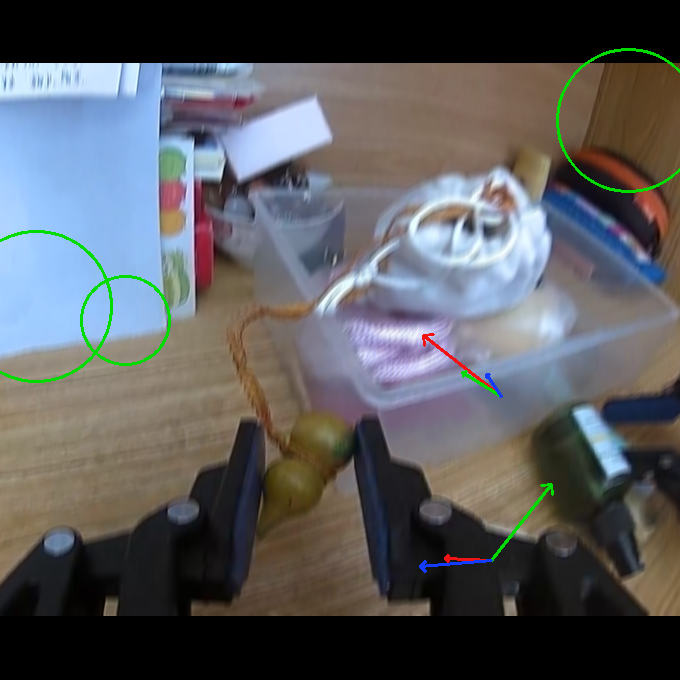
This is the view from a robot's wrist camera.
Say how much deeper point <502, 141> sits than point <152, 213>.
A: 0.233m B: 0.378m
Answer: A
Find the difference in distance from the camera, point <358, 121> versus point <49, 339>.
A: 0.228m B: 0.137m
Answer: B
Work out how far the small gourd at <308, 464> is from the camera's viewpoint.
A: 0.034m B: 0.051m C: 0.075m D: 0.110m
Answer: D
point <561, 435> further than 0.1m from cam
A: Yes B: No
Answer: A
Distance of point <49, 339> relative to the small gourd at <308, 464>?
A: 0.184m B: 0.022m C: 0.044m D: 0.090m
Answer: A
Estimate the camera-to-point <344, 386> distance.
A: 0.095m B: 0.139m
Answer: B
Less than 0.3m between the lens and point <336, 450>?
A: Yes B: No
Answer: A
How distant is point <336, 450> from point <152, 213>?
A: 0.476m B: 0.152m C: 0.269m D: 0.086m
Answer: B
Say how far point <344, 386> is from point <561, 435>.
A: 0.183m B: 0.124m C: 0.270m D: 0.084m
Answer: B
